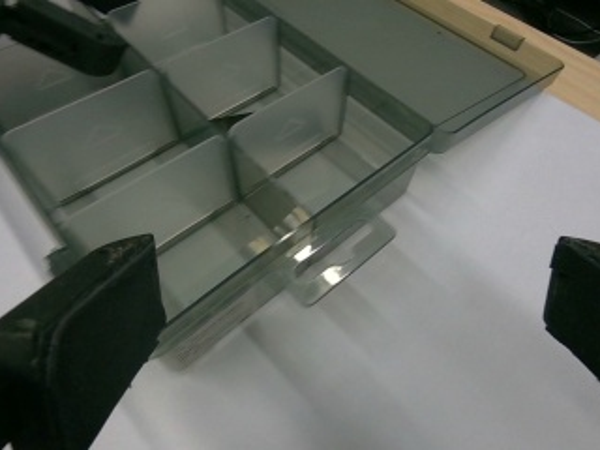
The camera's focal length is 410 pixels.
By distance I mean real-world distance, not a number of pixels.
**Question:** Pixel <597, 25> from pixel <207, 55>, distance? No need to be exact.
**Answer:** My estimate is 177 centimeters.

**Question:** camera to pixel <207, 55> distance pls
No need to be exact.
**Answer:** About 18 centimeters from the camera.

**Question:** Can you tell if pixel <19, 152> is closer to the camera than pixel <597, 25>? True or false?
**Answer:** true

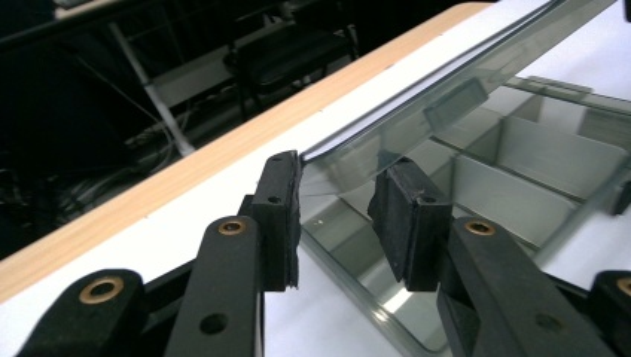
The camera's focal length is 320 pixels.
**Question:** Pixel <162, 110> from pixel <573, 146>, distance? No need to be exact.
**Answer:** My estimate is 155 centimeters.

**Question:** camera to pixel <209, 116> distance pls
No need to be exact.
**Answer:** About 188 centimeters from the camera.

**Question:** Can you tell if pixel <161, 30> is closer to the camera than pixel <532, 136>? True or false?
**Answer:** false

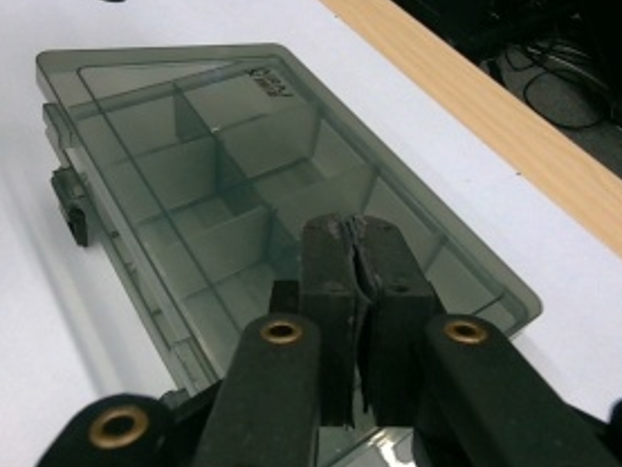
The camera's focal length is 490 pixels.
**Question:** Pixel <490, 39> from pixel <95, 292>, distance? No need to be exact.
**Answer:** My estimate is 163 centimeters.

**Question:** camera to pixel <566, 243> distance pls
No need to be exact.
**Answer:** About 28 centimeters from the camera.

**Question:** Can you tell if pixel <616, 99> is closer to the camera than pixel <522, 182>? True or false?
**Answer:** false

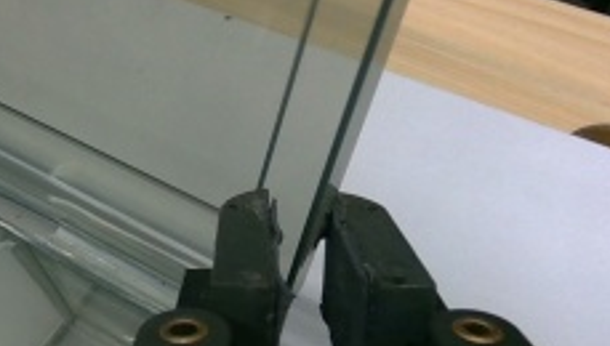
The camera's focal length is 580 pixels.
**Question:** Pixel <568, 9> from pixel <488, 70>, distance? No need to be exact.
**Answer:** My estimate is 6 centimeters.

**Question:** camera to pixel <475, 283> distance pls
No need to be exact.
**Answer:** About 15 centimeters from the camera.

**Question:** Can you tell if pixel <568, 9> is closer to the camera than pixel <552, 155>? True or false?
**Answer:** false

